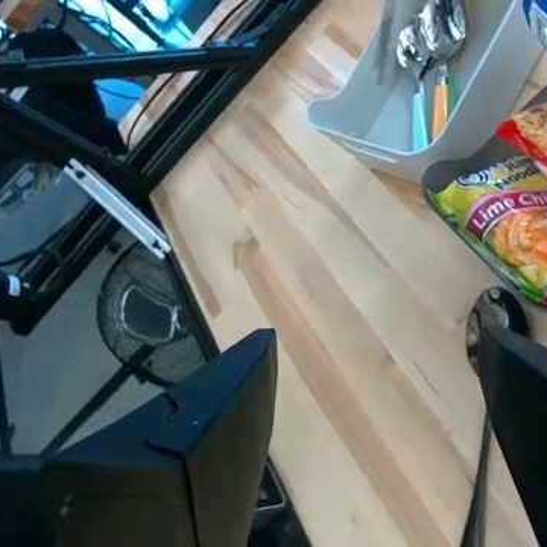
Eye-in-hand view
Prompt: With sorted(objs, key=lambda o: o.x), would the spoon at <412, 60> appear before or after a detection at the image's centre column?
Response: After

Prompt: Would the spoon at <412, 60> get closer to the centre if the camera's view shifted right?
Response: Yes

